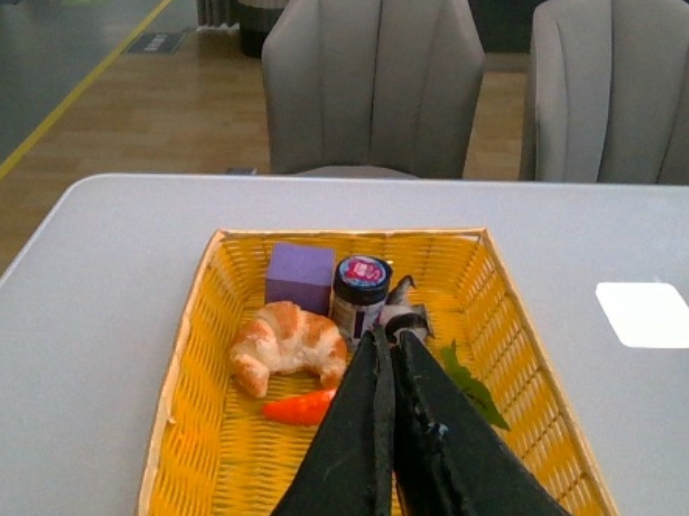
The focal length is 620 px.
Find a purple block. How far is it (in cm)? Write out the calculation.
Pixel: (300, 269)
Endpoints: (266, 273), (331, 282)
Apparent span = sqrt((331 - 266)**2 + (282 - 273)**2) = 66 px
Real span ~ 5.7 cm
Distance from the camera = focal length * real span / apparent span = 620 * 5.7 / 66 = 53.5 cm
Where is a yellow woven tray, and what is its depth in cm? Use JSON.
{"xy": [221, 460], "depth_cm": 44.8}
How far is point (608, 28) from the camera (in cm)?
105.1
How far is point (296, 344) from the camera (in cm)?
50.7
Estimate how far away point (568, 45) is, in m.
1.03
